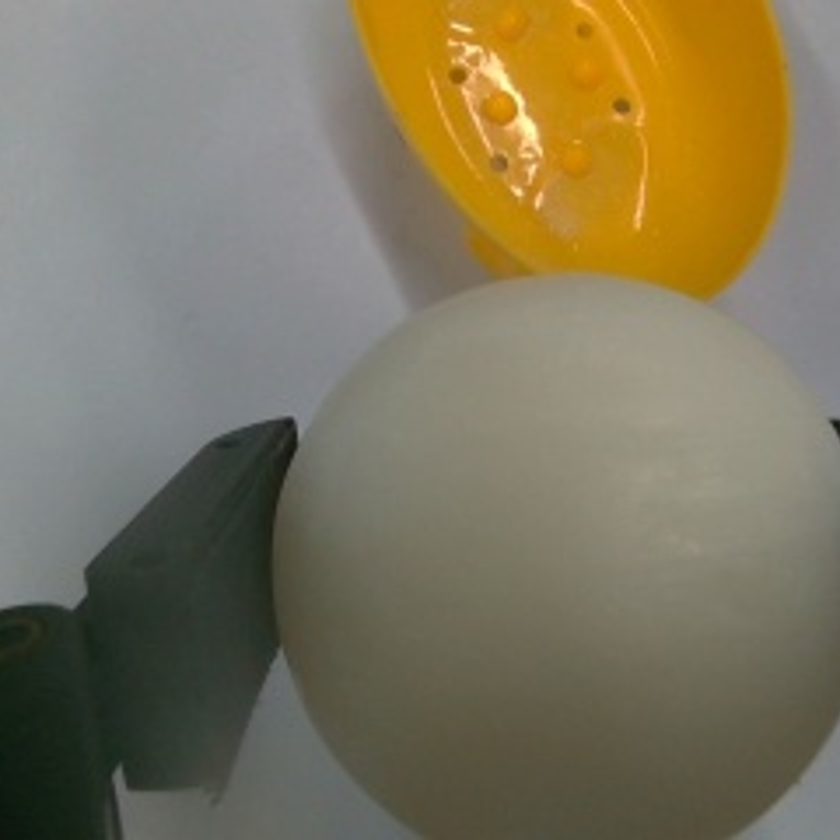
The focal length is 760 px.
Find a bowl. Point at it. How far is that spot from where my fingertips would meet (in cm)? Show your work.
Where the fingertips would meet: at (552, 463), depth ≈ 11.2 cm
Bowl: at (575, 120), depth ≈ 16.9 cm
Forward = object depth - fingertip depth = 16.9 - 11.2 = 5.7 cm
Right of the fingertips ≈ 1.0 cm
Down from the fingertips ≈ -7.3 cm
Total distance = sqrt(forward^2 + right^2 + down^2) = sqrt(5.7^2 + 1.0^2 + (-7.3)^2) = 9.3 cm
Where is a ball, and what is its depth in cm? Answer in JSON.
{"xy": [568, 554], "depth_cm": 7.1}
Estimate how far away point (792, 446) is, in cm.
7.8
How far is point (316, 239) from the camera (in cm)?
19.6
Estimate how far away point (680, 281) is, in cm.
14.8
